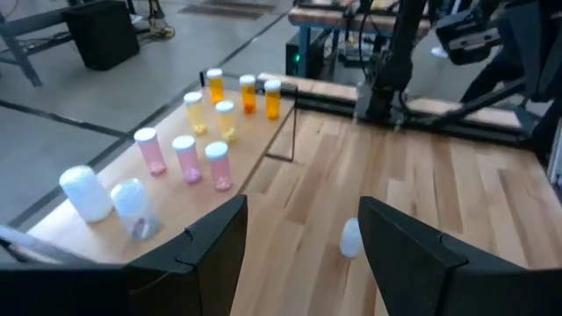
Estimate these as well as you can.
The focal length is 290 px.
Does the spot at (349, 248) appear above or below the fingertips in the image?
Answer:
below
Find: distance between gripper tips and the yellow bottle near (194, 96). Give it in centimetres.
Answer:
approx. 37.2 cm
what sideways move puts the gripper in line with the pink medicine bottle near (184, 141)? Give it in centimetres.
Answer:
12.9 cm left
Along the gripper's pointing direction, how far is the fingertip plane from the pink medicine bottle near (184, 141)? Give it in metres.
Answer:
approx. 0.233 m
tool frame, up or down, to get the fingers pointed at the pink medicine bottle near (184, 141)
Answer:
down
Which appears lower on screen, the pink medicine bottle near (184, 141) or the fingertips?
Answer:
the fingertips
